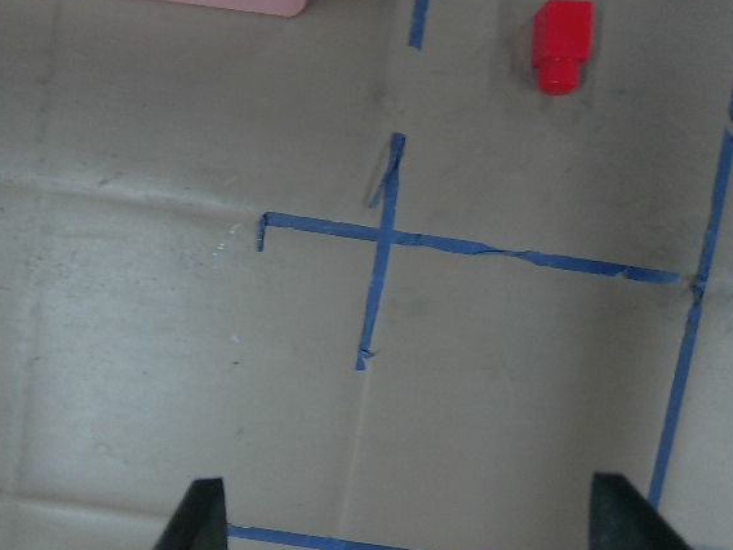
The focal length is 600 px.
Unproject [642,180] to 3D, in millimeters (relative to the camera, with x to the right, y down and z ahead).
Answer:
(200, -69, 436)

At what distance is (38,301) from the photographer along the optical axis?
438 mm

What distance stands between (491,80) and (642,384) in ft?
0.827

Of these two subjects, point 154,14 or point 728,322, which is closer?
point 154,14

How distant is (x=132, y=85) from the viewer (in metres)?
0.422

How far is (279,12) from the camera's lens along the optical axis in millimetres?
404

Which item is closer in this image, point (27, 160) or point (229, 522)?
point (27, 160)

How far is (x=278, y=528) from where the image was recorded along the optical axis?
46.2 cm

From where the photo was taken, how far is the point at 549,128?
1.414 feet

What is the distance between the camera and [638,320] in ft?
1.470

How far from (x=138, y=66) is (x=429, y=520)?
1.310 feet

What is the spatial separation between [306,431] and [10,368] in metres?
0.226

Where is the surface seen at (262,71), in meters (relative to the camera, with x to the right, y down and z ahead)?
(-0.073, -0.144, 0.422)

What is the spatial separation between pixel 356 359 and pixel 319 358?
0.028m

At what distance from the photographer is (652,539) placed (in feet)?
0.377

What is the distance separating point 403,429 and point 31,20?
15.64 inches

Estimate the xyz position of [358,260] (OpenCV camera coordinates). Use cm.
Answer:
(-0.6, -1.1, 43.9)

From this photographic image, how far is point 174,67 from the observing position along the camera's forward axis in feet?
1.380

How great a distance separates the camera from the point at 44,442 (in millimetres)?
450

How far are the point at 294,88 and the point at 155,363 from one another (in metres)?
0.226
